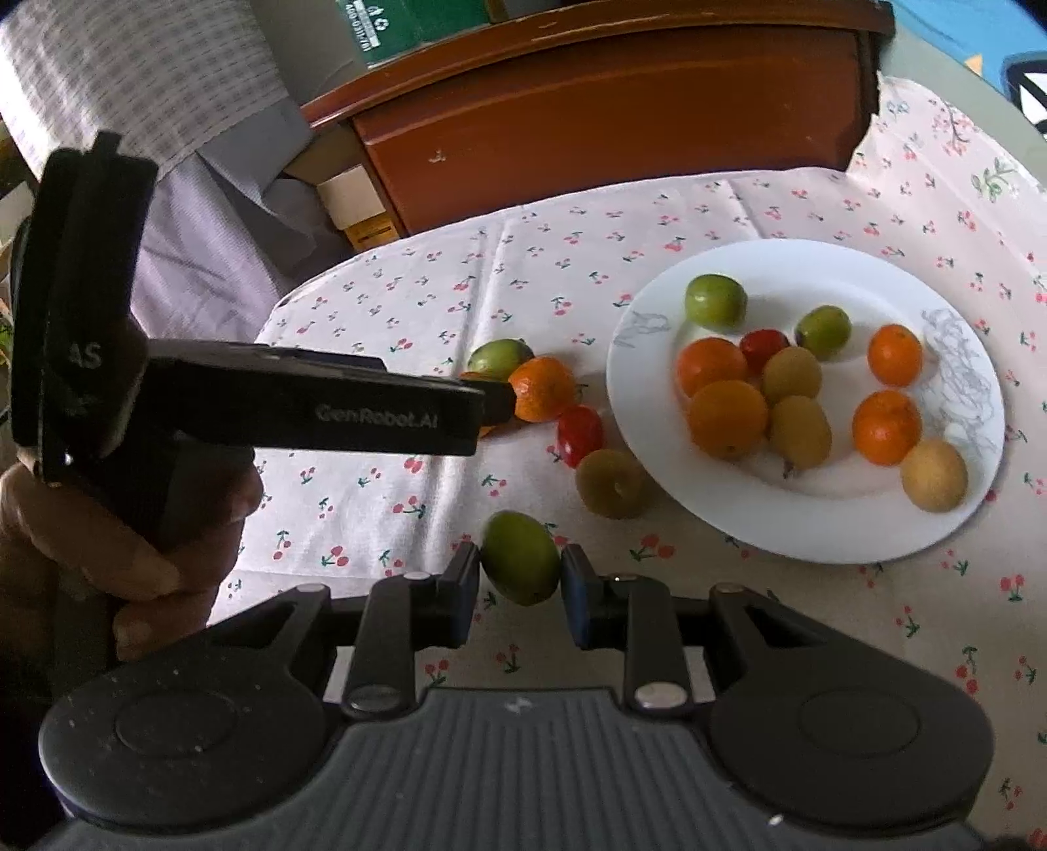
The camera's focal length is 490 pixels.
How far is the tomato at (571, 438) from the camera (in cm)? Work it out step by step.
Real size ~ 2.4 cm
Edges: (556, 450), (600, 417)
Apparent size = sqrt((600 - 556)**2 + (450 - 417)**2) = 55 px
Distance = focal length * real size / apparent size = 490 * 2.4 / 55 = 21.4 cm
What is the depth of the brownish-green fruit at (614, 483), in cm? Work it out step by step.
Real size ~ 2.7 cm
Edges: (586, 506), (640, 464)
Apparent size = sqrt((640 - 586)**2 + (506 - 464)**2) = 68 px
Distance = focal length * real size / apparent size = 490 * 2.7 / 68 = 19.5 cm
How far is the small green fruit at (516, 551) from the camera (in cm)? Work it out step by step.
Real size ~ 2.7 cm
Edges: (494, 514), (545, 600)
Apparent size = sqrt((545 - 494)**2 + (600 - 514)**2) = 100 px
Distance = focal length * real size / apparent size = 490 * 2.7 / 100 = 13.2 cm
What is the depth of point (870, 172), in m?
0.27
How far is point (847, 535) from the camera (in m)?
0.14
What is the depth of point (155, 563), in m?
0.10
